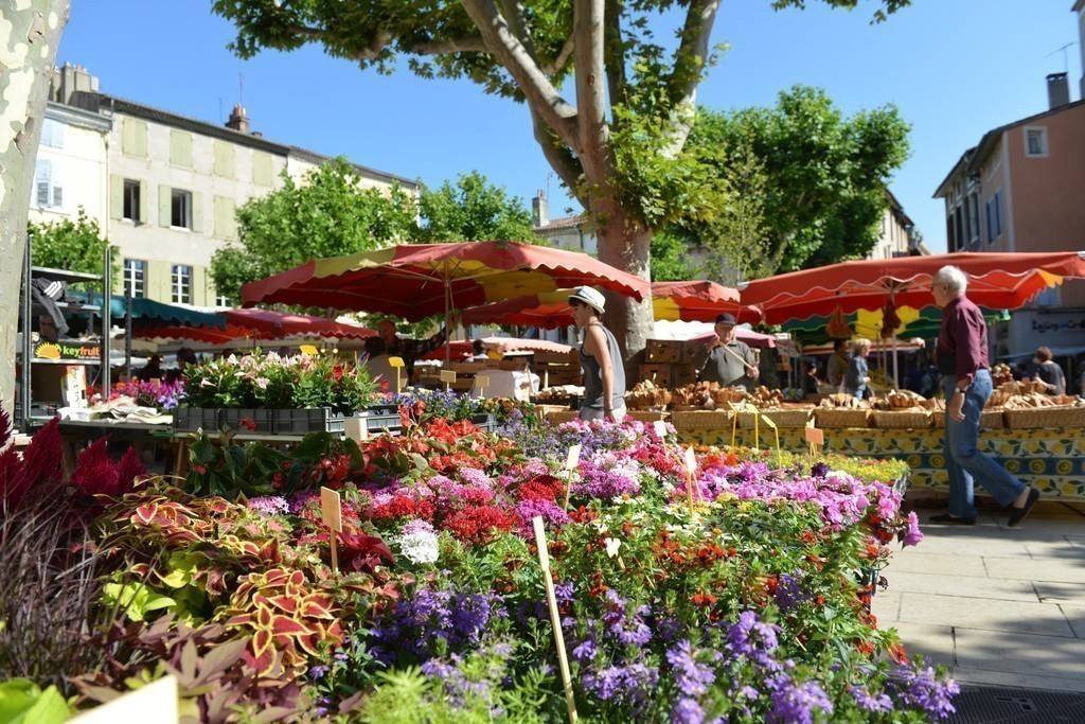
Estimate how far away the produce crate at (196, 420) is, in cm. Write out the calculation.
Edge pixels: (173, 419), (219, 421)
Real size ≈ 31.1 cm
Size in pixels = sqrt((219 - 173)^2 + (421 - 419)^2) = 46 px
Focal length ≈ 820 px
Distance from the camera = focal length * real size / size in pixels = 820 * 31.1 / 46 = 554.4 cm
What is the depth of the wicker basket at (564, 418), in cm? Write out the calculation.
Edge pixels: (546, 419), (579, 414)
Real size ≈ 29.9 cm
Size in pixels = sqrt((579 - 546)^2 + (419 - 414)^2) = 33 px
Distance from the camera = focal length * real size / size in pixels = 820 * 29.9 / 33 = 743.0 cm
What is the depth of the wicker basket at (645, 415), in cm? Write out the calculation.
Edge pixels: (627, 415), (669, 415)
Real size ≈ 36.6 cm
Size in pixels = 669 - 627 = 42 px
Distance from the camera = focal length * real size / size in pixels = 820 * 36.6 / 42 = 714.6 cm
